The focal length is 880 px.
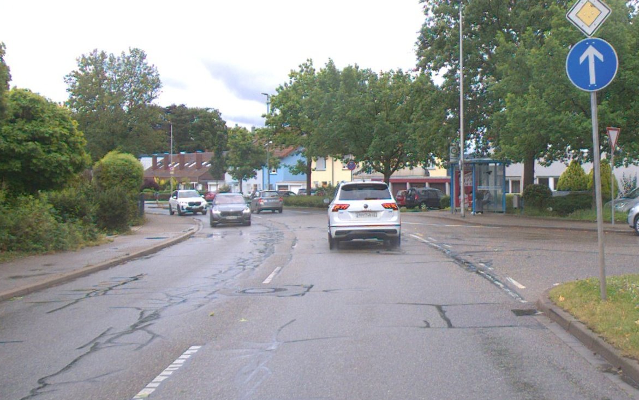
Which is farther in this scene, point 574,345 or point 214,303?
point 214,303

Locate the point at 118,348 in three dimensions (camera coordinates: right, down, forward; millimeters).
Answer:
(-1910, 1354, 8695)

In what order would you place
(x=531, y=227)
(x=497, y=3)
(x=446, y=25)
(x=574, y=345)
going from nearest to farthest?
(x=574, y=345) → (x=531, y=227) → (x=497, y=3) → (x=446, y=25)

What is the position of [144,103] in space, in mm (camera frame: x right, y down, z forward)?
(-13867, -7380, 71769)

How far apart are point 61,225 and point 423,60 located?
22.8 metres

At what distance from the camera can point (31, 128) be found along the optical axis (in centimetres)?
2283

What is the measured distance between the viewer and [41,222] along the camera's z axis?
22.0 m

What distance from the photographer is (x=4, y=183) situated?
75.8 feet

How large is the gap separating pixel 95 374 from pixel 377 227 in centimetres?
1425

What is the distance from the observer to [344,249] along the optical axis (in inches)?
856

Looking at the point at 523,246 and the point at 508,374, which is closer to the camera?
the point at 508,374

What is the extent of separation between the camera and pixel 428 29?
43682mm

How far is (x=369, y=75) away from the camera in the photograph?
2372 inches

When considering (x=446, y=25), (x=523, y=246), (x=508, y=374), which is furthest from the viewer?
(x=446, y=25)

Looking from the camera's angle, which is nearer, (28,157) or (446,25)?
(28,157)

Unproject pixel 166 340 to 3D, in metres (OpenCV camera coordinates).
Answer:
(-1.52, 1.35, 9.10)

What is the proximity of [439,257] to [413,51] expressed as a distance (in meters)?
26.5

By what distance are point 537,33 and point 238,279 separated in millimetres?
25924

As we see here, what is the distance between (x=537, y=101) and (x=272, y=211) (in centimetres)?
2952

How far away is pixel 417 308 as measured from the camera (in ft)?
35.4

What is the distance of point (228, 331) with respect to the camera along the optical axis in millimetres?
9576

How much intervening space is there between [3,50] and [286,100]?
48.7 m

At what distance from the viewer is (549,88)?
113 ft
